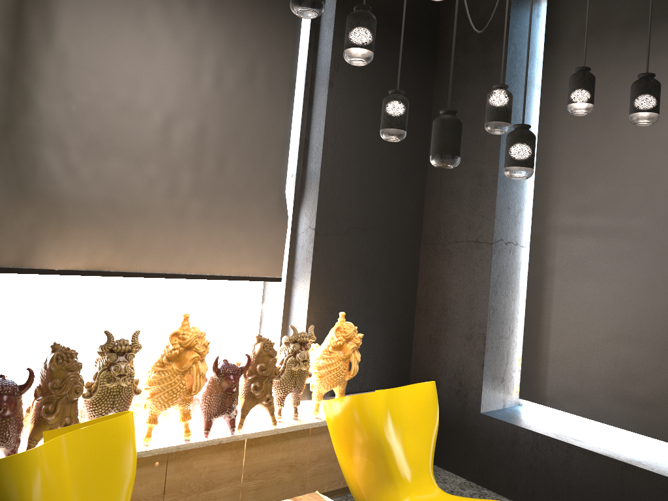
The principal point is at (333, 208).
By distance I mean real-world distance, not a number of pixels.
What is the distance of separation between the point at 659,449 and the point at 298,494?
2.28m

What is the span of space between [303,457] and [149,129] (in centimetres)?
217

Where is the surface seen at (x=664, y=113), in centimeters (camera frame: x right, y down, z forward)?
(217, -63, 378)

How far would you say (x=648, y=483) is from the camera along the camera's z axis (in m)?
3.24

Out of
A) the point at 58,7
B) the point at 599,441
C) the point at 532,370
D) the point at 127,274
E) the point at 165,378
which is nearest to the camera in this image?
the point at 165,378

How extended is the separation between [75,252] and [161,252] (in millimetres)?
500

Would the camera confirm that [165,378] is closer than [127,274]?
Yes

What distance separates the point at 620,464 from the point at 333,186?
2460 mm

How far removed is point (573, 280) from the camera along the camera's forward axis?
413cm

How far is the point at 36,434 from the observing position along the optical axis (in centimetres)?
250

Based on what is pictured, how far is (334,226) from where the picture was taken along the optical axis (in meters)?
4.10

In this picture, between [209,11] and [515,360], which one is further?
[515,360]

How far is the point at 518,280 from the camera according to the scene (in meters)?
4.39

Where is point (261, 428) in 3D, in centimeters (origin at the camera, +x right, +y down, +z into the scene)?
(-41, 124, 325)

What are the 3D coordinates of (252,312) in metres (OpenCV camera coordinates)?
(-0.61, 0.77, 4.29)

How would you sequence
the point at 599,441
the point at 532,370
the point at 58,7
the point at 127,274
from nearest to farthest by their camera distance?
1. the point at 58,7
2. the point at 127,274
3. the point at 599,441
4. the point at 532,370

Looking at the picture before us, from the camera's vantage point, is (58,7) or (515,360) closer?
(58,7)

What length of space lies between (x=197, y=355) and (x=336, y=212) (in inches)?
62.2

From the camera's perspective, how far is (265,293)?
14.0 feet

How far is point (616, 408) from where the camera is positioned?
3.81 m

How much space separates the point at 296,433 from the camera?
3417 mm

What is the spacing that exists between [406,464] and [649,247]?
2.16 meters

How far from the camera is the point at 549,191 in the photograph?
14.3ft
